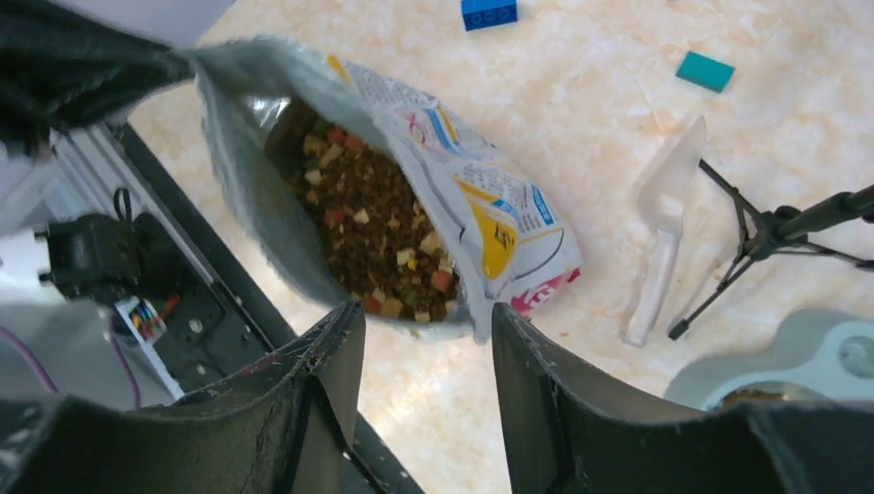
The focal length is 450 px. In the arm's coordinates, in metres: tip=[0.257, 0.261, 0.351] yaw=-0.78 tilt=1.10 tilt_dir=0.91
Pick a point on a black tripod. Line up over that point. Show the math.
Black tripod: at (784, 225)
Where the gripper would land: (454, 321)
Error right in the picture ≈ 0.235 m
Error up in the picture ≈ 0.084 m
Picture right, in the arm's axes = (cos(yaw), sin(yaw)) = (cos(-0.78), sin(-0.78)) = (0.711, -0.703)
Picture up, in the arm's axes = (-sin(yaw), cos(yaw)) = (0.703, 0.711)
Move = error right × picture right + error up × picture up = 0.235 × (0.711, -0.703) + 0.084 × (0.703, 0.711) = (0.226, -0.105) m
New position = tip + move = (0.257, 0.261) + (0.226, -0.105) = (0.483, 0.156) m
Distance to move = √(0.226² + (-0.105)²) = 0.249 m
Lined up already (within 0.02 m)? 0.249 ≥ 0.02, so no
